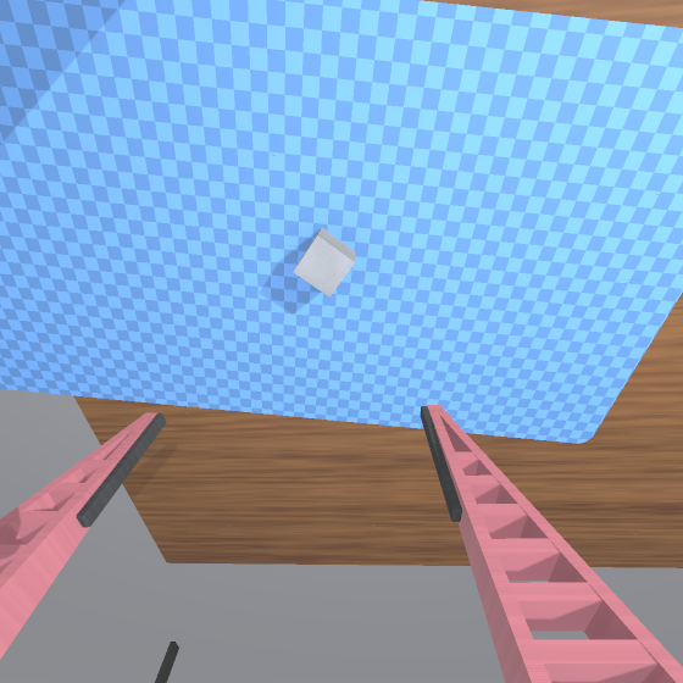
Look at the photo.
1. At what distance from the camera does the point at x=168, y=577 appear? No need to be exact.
~172 centimetres
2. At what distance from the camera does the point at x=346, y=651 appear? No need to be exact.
~207 centimetres
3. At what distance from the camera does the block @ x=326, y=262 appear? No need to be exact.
~21 centimetres
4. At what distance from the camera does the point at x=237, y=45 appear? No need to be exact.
~18 centimetres
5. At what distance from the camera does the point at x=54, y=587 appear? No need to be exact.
~182 centimetres
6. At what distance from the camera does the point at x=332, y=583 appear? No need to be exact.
~168 centimetres
